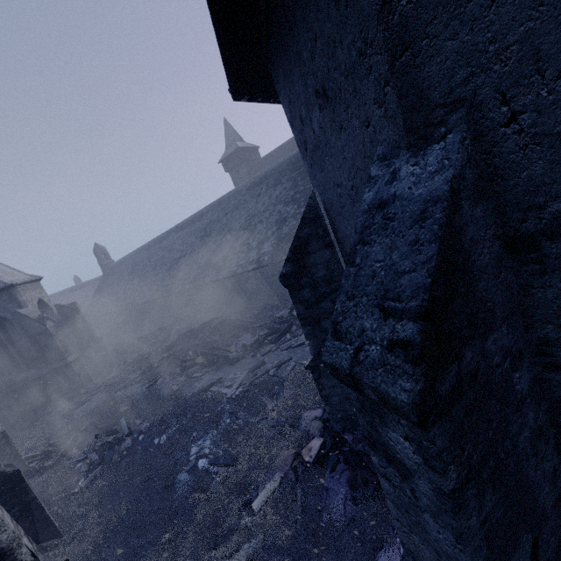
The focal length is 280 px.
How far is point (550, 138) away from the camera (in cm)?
136

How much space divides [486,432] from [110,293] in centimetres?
4446

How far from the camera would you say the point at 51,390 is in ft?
53.8

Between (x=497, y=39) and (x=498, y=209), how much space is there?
0.81 meters

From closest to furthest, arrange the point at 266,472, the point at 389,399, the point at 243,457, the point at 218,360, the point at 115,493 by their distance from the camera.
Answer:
the point at 389,399 < the point at 266,472 < the point at 243,457 < the point at 115,493 < the point at 218,360

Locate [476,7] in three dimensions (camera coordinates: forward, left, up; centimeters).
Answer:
(133, -93, 129)

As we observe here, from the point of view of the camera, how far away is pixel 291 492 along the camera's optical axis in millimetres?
5070

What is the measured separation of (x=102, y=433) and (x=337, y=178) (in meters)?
11.7

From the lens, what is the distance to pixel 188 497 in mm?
6207

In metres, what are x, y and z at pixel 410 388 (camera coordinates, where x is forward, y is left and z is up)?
(1.22, -0.56, -0.47)

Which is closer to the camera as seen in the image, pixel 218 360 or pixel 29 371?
pixel 218 360

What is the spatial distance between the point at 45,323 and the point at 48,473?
9.70m

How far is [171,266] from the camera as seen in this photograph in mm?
27719

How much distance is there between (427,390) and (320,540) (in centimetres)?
476

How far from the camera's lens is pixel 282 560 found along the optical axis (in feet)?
14.4

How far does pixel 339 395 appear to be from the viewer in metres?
5.56

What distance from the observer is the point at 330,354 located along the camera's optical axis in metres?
1.76

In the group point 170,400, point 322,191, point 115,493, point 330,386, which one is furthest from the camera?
point 170,400

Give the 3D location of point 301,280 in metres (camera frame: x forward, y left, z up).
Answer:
(5.01, -0.38, -0.01)

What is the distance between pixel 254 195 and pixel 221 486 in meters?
19.4

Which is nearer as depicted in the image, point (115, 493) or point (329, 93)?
point (329, 93)

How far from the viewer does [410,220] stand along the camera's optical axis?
1.54 metres

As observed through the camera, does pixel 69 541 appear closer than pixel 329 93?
No
